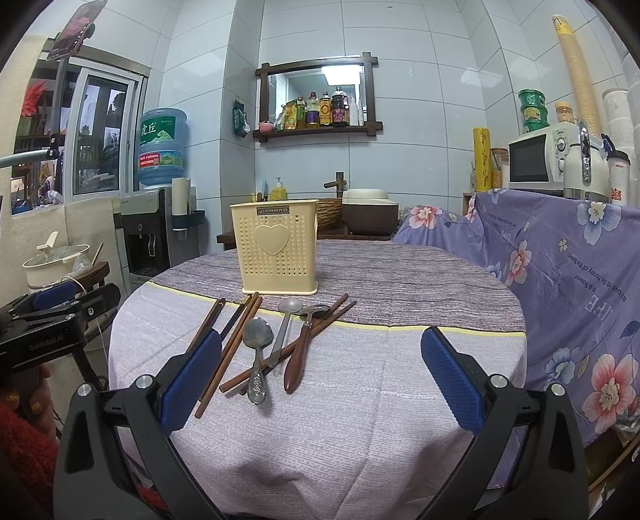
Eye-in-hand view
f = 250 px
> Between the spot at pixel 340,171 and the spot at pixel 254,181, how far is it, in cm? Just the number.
54
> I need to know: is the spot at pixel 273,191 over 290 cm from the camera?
no
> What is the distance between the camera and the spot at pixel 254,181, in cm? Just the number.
148
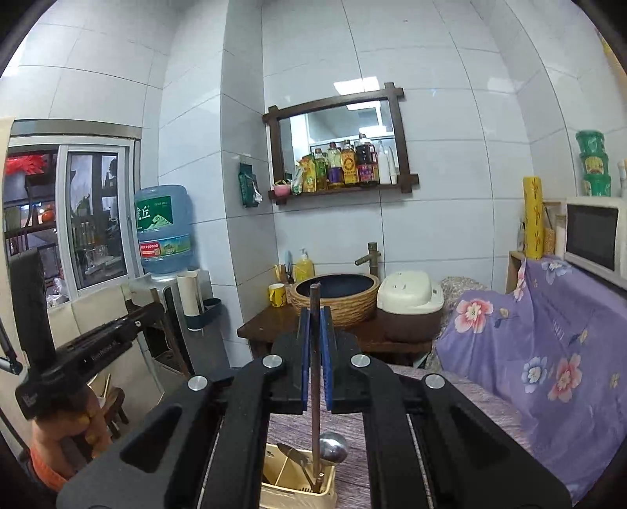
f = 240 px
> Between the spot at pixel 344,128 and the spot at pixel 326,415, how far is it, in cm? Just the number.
123
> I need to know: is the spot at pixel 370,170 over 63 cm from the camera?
yes
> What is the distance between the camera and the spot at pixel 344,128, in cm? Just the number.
113
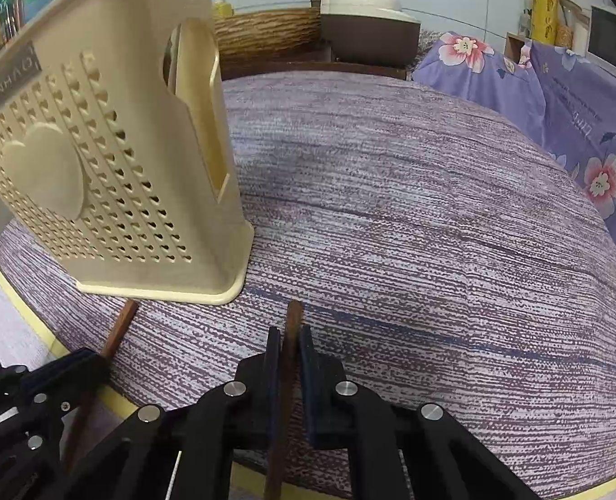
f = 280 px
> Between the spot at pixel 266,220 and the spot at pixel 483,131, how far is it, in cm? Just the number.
31
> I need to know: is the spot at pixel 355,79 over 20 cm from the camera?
yes
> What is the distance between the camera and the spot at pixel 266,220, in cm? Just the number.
19
